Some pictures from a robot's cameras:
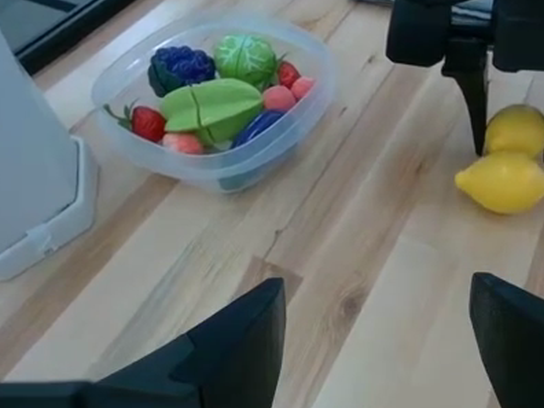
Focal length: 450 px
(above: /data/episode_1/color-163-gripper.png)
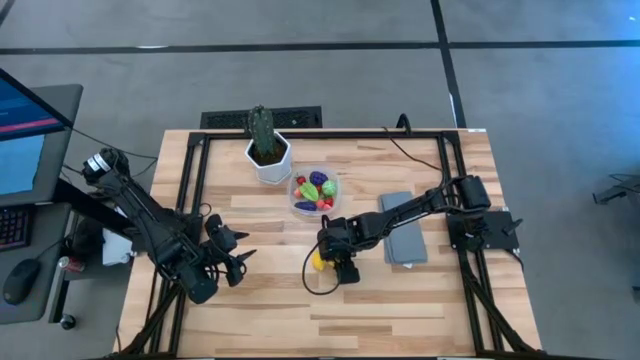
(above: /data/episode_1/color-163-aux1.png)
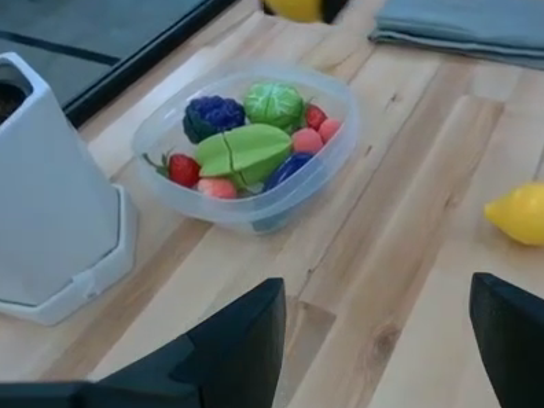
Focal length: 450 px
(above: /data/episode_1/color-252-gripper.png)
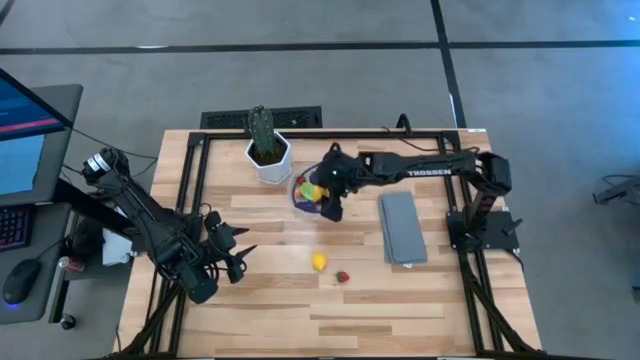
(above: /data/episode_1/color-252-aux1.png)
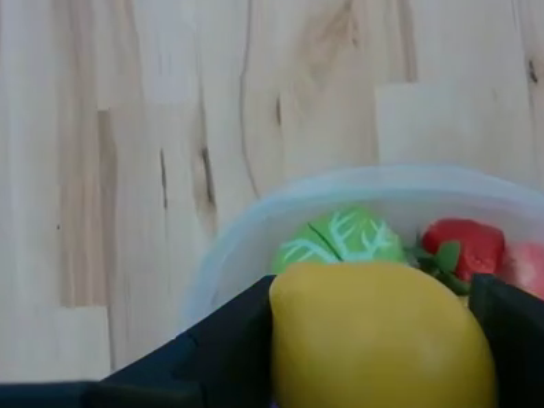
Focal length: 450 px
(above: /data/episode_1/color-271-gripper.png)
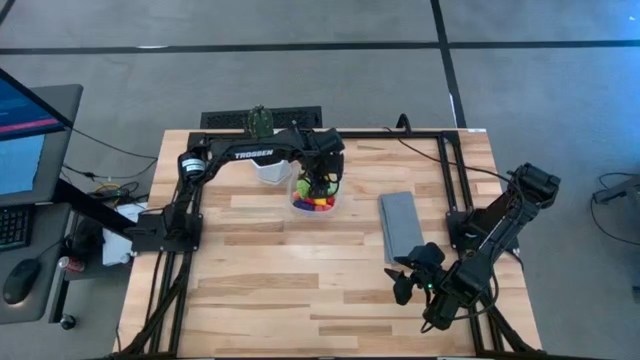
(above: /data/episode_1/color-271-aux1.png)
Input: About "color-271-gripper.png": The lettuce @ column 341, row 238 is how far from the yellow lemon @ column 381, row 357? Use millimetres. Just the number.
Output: 85
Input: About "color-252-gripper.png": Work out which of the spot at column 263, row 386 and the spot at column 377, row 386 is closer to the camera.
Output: spot at column 263, row 386
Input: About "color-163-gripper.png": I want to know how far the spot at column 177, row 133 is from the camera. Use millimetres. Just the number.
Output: 356
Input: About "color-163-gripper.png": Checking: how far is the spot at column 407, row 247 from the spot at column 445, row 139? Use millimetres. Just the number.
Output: 110
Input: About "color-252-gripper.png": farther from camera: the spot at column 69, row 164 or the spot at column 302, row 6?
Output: spot at column 69, row 164
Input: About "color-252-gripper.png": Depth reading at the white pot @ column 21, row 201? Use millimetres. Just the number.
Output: 280
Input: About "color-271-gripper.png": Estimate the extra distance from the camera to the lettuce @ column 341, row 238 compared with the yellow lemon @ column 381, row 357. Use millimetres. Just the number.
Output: 84
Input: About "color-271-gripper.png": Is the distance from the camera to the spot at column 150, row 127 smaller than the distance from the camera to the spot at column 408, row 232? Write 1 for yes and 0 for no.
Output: 0
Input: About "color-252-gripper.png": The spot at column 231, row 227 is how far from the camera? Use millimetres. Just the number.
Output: 366
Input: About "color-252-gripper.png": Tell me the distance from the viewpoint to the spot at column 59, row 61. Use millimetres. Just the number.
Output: 2527
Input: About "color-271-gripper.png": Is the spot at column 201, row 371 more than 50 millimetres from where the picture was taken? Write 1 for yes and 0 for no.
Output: 1
